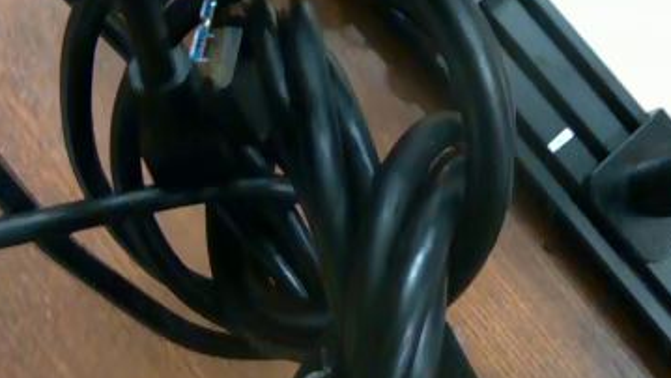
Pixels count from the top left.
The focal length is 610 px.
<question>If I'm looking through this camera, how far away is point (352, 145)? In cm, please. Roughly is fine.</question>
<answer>10cm or so.</answer>
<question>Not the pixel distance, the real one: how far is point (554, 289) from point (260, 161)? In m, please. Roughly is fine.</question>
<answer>0.19m</answer>
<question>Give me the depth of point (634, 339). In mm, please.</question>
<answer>Looks like 260mm.</answer>
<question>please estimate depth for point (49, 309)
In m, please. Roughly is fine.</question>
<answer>Looks like 0.25m.</answer>
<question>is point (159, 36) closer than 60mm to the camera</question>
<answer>no</answer>
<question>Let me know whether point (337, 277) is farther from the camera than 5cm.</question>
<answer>yes</answer>
